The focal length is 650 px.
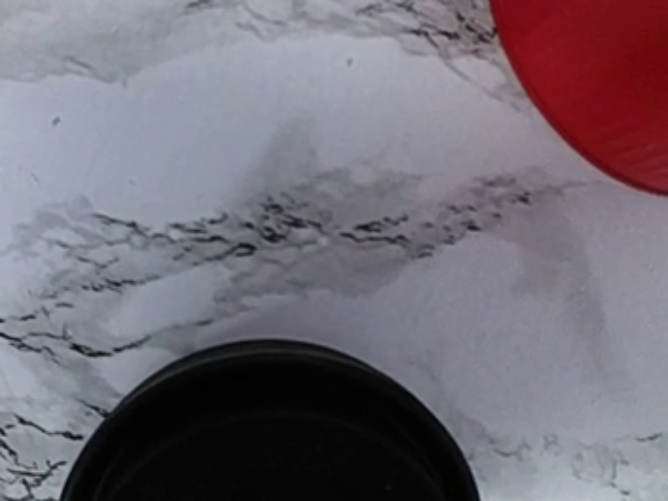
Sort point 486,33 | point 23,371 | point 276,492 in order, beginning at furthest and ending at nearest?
point 486,33
point 23,371
point 276,492

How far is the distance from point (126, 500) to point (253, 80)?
9.5cm

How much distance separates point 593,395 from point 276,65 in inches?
4.45

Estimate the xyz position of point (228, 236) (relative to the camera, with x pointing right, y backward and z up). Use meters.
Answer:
(-0.023, -0.144, 0.003)

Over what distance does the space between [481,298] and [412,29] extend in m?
0.067

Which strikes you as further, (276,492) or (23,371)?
(23,371)

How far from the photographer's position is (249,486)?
104 mm

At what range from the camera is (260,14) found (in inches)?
5.85

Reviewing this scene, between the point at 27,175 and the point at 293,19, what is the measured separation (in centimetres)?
7.3

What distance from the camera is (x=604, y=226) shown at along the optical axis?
160 millimetres

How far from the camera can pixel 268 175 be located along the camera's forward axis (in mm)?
146

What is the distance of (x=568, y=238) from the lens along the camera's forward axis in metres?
0.158

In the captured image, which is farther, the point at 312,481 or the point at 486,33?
the point at 486,33

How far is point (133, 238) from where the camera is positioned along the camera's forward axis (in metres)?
0.141

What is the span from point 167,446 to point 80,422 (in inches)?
1.78

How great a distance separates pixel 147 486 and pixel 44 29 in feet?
0.354

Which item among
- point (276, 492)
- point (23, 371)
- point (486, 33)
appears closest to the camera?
point (276, 492)

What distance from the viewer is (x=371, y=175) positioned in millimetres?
150

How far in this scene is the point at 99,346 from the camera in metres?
0.138

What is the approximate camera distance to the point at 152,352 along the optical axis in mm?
140

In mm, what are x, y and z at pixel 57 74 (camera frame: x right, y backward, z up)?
(-64, -140, 41)

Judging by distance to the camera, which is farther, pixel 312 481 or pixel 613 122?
pixel 613 122

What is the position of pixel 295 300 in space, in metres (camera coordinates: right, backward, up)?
(-0.009, -0.146, -0.011)
